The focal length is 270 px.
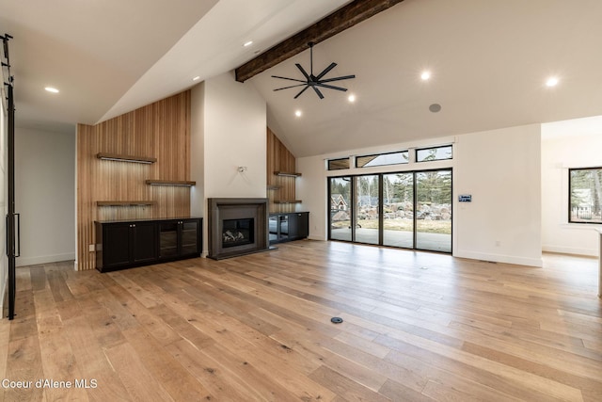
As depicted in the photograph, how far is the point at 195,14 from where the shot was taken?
2.13 m

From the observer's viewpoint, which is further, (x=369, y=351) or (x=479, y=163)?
(x=479, y=163)

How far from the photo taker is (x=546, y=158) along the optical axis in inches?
276

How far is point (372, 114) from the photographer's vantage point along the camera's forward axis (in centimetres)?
662

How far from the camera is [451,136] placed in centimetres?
623

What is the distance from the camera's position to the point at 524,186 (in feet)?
17.9

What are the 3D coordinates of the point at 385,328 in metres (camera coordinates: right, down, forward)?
(0.85, 1.28, 2.78)

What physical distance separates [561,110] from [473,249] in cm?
304

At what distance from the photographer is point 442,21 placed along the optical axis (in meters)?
4.39

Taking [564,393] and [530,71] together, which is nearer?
[564,393]

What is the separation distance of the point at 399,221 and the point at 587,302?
4097 mm

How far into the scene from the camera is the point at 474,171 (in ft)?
19.6

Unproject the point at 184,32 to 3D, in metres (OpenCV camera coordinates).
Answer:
(-0.99, -1.44, 2.35)

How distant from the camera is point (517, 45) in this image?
4.34 m

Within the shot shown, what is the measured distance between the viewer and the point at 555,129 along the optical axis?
5.90m

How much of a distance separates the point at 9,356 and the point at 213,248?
3820 mm

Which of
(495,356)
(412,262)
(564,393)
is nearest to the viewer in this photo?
(564,393)

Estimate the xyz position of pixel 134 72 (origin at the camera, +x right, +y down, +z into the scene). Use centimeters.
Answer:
(-176, -137, 291)

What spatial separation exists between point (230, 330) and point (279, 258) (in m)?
3.41

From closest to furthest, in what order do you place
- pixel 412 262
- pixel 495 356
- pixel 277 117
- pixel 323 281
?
pixel 495 356
pixel 323 281
pixel 412 262
pixel 277 117

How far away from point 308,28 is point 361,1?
45.7 inches

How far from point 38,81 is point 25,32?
1283 mm

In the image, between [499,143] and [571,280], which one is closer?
[571,280]
